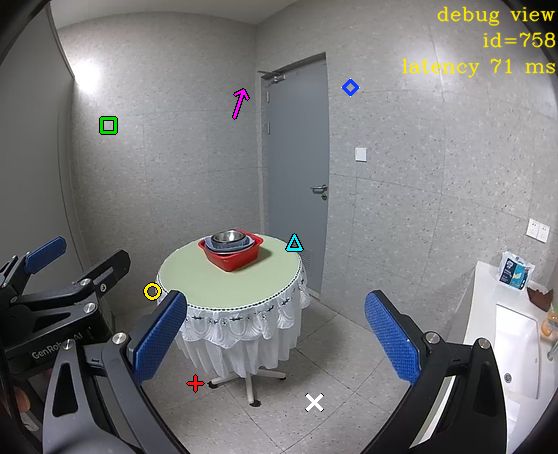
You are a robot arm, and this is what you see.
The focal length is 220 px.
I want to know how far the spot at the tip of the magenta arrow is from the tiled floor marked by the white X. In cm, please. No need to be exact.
257 cm
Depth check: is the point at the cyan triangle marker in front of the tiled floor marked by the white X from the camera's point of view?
No
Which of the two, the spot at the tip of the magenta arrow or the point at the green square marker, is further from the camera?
The spot at the tip of the magenta arrow
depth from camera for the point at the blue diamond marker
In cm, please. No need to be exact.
114 cm
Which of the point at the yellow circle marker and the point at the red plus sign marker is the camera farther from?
The point at the yellow circle marker
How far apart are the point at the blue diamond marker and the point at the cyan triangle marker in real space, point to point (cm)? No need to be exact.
145 cm
